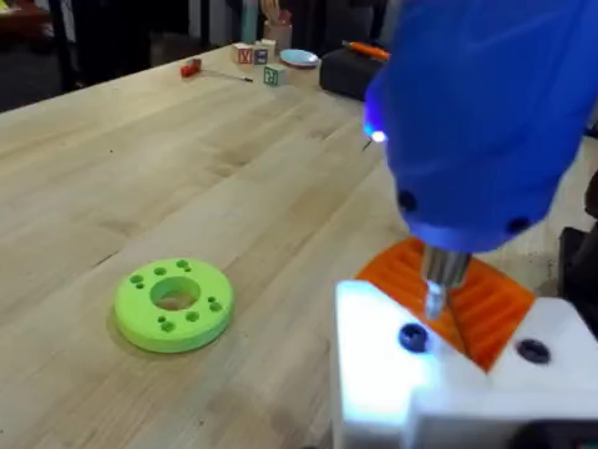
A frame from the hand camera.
what is distance of the lime-green disc @ <173, 303> to the camera -> 371 millimetres
Depth of the surface at <354, 313> from the viewer? -> 127 millimetres
I want the one farther from the camera, the surface at <467, 337> or the surface at <264, 250>. -> the surface at <264, 250>
